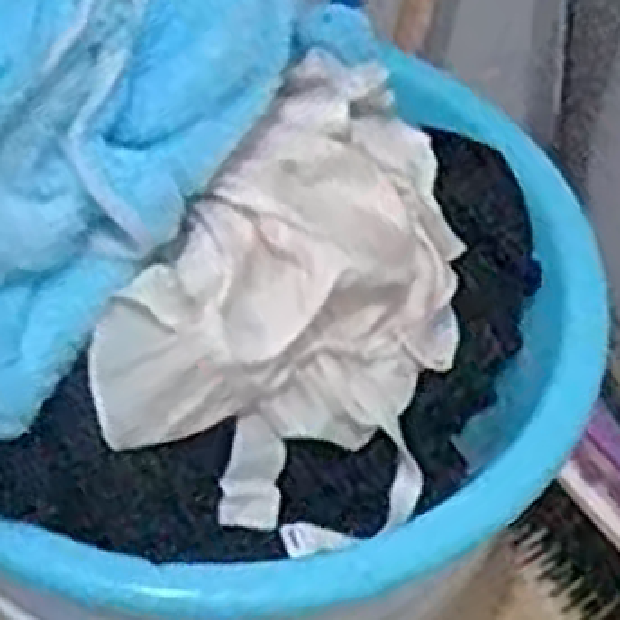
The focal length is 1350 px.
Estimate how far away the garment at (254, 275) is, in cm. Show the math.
Endpoints: (387, 71), (103, 436)
Real span ≈ 19.0 cm
Apparent span = √((387 − 103)² + (436 − 71)²) = 462 px
Distance from the camera = focal length × real span / apparent span = 1350 × 19.0 / 462 = 55.5 cm
